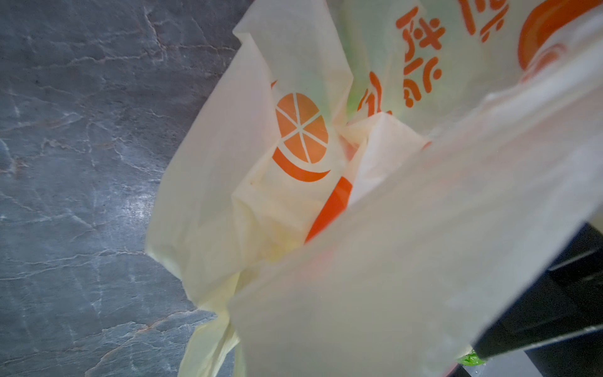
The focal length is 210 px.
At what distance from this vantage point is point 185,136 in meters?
0.13

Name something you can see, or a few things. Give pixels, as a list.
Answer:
- plastic bag (424, 261)

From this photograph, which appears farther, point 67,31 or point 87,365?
point 87,365

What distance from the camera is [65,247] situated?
0.12 metres

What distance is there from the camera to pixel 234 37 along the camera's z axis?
121 millimetres

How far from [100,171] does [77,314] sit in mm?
97

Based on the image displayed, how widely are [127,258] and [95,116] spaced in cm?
8.5

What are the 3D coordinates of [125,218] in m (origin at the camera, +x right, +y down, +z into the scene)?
(-0.109, 0.023, 0.131)

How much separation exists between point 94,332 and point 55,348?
22 mm

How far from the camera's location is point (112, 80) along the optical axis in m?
0.11

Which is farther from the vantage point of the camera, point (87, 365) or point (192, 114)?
point (87, 365)

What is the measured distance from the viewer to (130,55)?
10.7 centimetres

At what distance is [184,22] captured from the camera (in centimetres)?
11.0

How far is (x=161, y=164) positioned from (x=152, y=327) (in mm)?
126

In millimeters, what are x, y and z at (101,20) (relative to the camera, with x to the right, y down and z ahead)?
(-94, -70, 99)

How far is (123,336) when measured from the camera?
15.8 cm

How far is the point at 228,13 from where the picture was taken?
0.382ft
